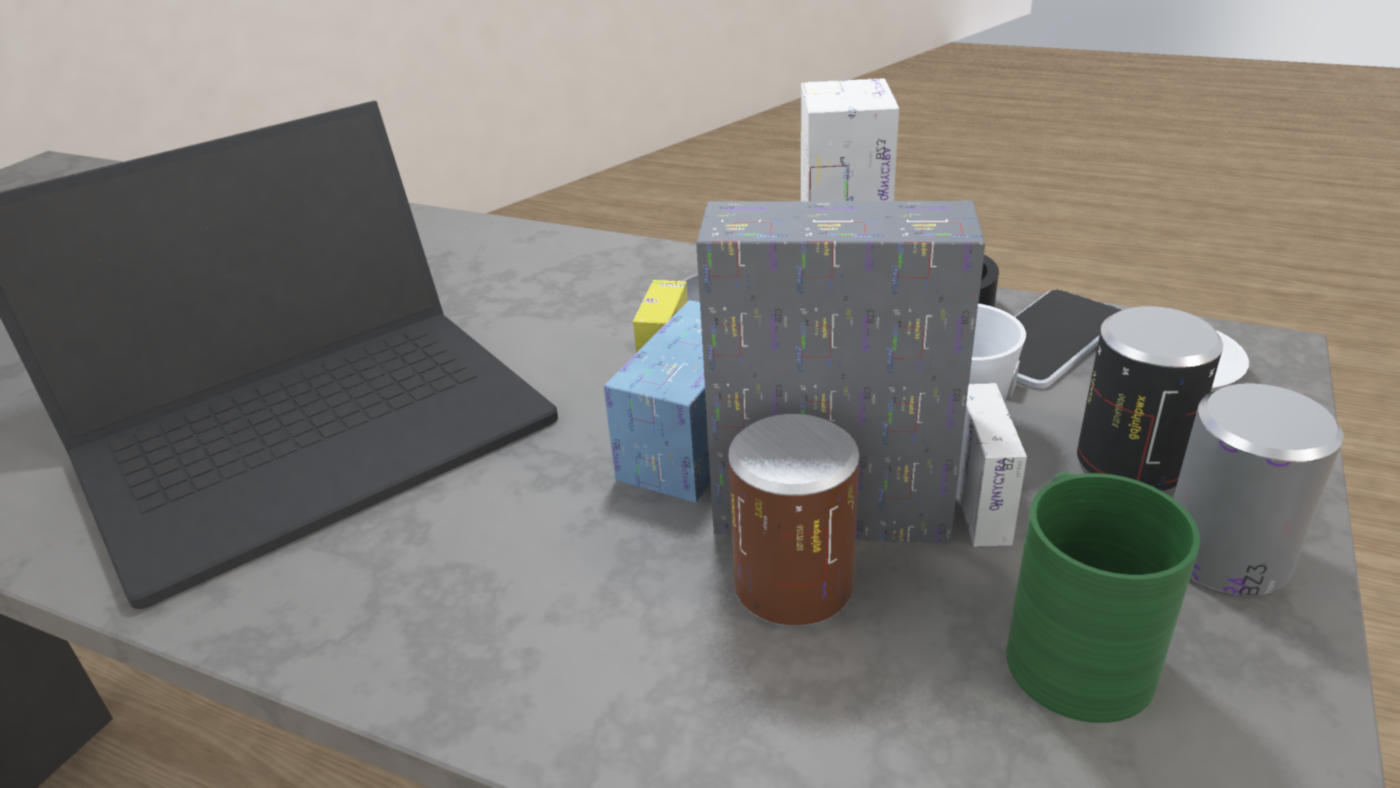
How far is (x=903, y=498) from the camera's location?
63.5 centimetres

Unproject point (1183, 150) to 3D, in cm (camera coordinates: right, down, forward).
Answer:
(177.1, -89.2, 364.9)

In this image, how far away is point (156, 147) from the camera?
2707mm

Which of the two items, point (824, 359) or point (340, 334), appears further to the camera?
point (340, 334)

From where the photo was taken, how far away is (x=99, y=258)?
29.87 inches

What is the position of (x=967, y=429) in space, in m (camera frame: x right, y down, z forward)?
(0.176, 0.023, 0.655)

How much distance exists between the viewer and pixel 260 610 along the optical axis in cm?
63.5

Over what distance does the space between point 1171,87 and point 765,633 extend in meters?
4.393

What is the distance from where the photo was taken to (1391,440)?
2187 mm

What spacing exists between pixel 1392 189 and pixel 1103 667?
354.6 cm

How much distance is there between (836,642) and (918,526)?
104 mm

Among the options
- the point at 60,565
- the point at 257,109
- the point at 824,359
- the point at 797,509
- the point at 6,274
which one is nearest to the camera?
the point at 797,509

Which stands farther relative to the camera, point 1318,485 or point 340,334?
point 340,334

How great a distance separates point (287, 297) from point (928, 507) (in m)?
0.559

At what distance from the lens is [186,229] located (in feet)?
2.589

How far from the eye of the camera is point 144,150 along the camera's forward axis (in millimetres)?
2690

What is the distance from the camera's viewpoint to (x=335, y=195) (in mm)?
850

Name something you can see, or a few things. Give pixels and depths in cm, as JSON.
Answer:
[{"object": "can", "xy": [1147, 393], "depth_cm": 63.6}]
